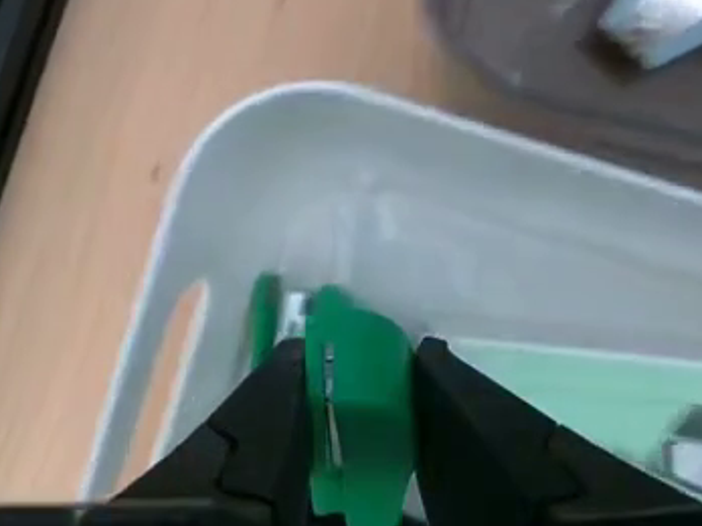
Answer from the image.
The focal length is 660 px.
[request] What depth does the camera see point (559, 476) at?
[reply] Maybe 66 mm.
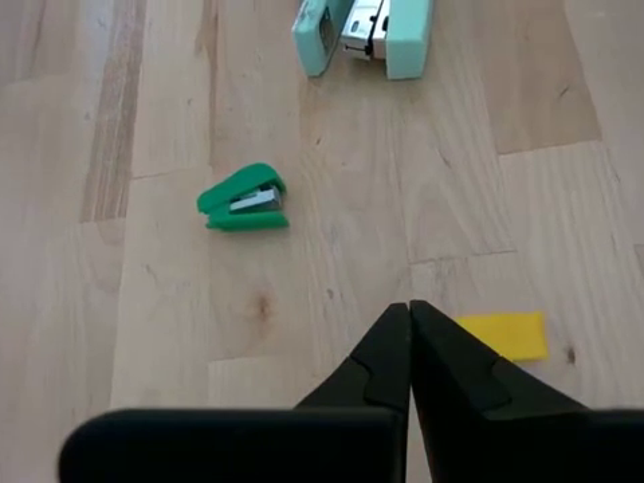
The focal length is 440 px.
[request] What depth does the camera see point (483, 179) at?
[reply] Maybe 194 mm.
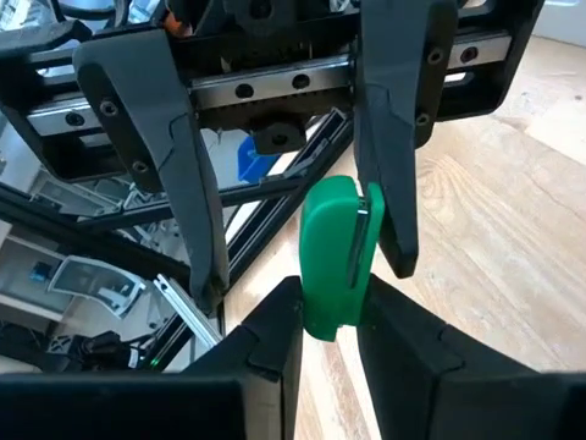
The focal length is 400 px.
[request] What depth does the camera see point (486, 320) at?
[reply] Maybe 265 mm.
